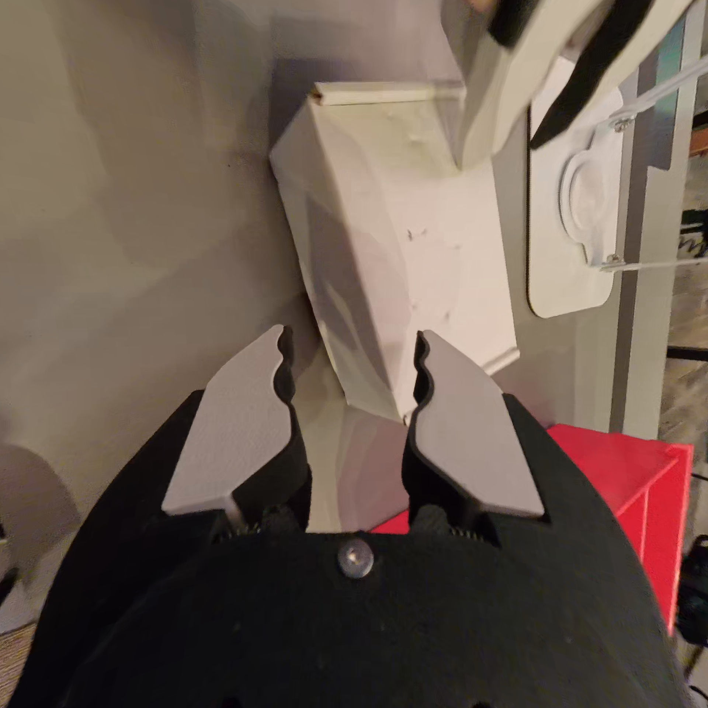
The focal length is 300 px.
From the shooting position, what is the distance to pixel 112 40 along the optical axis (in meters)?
0.13

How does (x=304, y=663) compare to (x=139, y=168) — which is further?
(x=139, y=168)

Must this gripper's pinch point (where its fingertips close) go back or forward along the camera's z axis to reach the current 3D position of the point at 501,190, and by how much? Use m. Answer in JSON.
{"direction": "forward", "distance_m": 0.109}

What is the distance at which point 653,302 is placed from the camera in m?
0.44

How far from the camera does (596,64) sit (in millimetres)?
128

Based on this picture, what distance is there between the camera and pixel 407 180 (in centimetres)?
14.4

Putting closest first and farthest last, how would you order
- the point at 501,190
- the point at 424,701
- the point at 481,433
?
the point at 424,701, the point at 481,433, the point at 501,190

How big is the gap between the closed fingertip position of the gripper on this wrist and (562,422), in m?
0.34

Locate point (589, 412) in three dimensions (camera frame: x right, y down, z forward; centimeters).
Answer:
(30.3, 7.5, 38.2)

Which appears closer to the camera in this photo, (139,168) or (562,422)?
(139,168)

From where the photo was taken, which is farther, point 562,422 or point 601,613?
point 562,422

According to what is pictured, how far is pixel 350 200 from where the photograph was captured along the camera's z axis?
13.1 cm

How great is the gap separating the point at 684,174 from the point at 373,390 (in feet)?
2.01

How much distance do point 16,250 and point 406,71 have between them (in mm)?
235

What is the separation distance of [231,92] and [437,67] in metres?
0.15

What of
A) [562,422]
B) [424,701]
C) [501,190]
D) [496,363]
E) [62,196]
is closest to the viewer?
[424,701]

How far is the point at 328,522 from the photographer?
20.8cm

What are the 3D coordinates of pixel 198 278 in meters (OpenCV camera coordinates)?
(-0.080, -0.039, 0.152)

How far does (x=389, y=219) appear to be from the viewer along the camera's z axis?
0.461ft

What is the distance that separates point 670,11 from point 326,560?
216mm

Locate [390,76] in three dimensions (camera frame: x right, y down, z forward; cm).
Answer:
(2.3, -17.8, 19.0)

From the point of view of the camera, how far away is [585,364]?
360 millimetres

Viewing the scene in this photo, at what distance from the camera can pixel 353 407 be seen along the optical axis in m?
0.21

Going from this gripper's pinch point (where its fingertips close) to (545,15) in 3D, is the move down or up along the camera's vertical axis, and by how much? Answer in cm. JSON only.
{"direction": "up", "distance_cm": 9.7}

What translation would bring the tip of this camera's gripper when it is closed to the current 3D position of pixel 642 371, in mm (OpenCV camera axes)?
(437, 36, 307)

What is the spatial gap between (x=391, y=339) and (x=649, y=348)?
53.1cm
